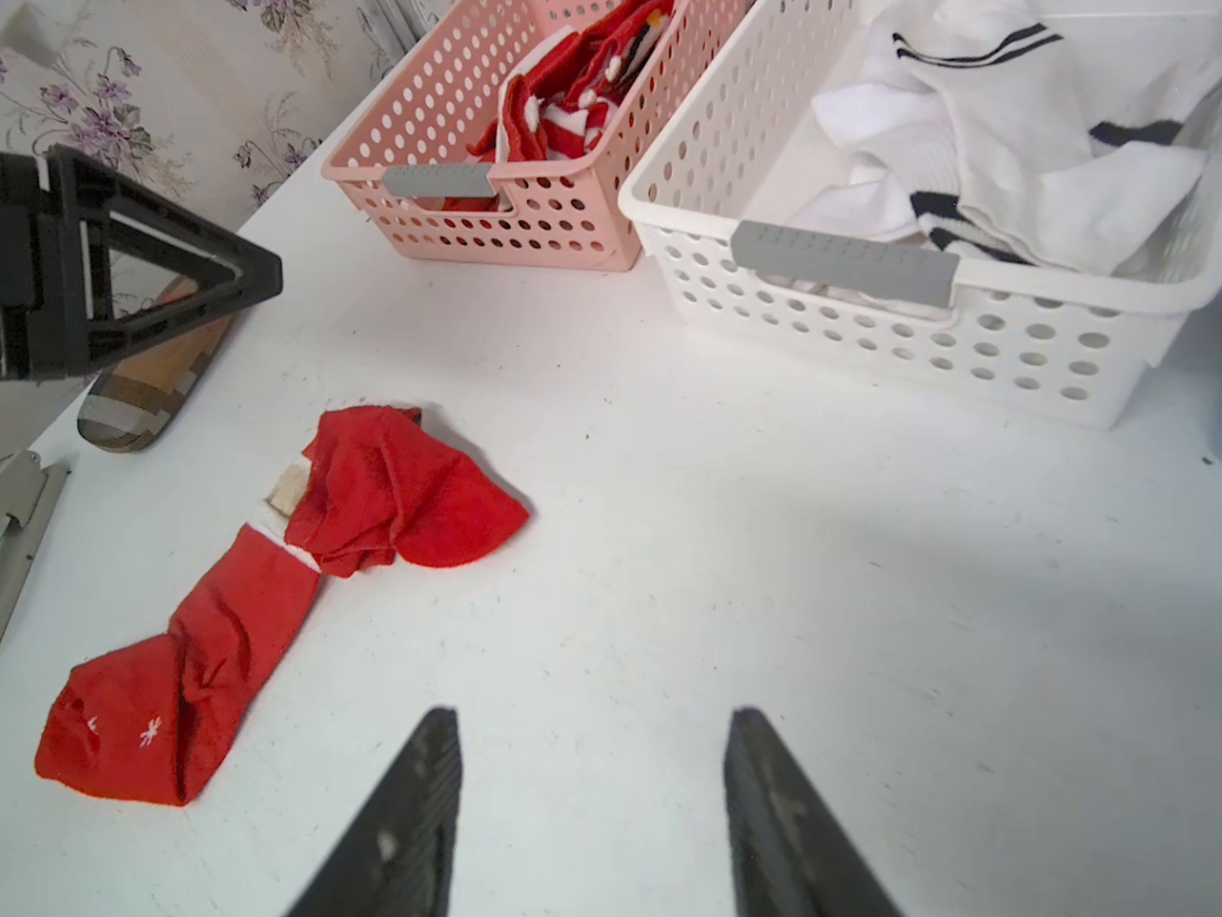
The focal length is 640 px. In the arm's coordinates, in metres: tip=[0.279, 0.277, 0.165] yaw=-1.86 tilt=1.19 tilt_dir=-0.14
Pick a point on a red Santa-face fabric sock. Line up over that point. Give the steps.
Red Santa-face fabric sock: at (399, 495)
Where the gripper would land: (752, 861)
Gap right in the image ≈ -0.140 m
Gap up in the image ≈ 0.136 m
Image right, in the arm's axes = (cos(yaw), sin(yaw)) = (cos(-1.86), sin(-1.86)) = (-0.285, -0.958)
Image up, in the arm's axes = (-sin(yaw), cos(yaw)) = (0.958, -0.285)
Move = gap right × image right + gap up × image up = -0.140 × (-0.285, -0.958) + 0.136 × (0.958, -0.285) = (0.170, 0.095) m
New position = tip + move = (0.279, 0.277) + (0.170, 0.095) = (0.449, 0.372) m
Length of the move = √(0.170² + 0.095²) = 0.195 m
Already lined up (within 0.02 m)? 0.195 ≥ 0.02, so no
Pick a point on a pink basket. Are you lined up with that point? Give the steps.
Pink basket: at (559, 225)
Where the gripper would land: (752, 861)
Gap right in the image ≈ -0.058 m
Gap up in the image ≈ 0.279 m
Image right, in the arm's axes = (cos(yaw), sin(yaw)) = (cos(-1.86), sin(-1.86)) = (-0.285, -0.958)
Image up, in the arm's axes = (-sin(yaw), cos(yaw)) = (0.958, -0.285)
Move = gap right × image right + gap up × image up = -0.058 × (-0.285, -0.958) + 0.279 × (0.958, -0.285) = (0.284, -0.024) m
New position = tip + move = (0.279, 0.277) + (0.284, -0.024) = (0.563, 0.253) m
Length of the move = √(0.284² + (-0.024)²) = 0.285 m
Lined up (within 0.02 m)? 0.285 ≥ 0.02, so no
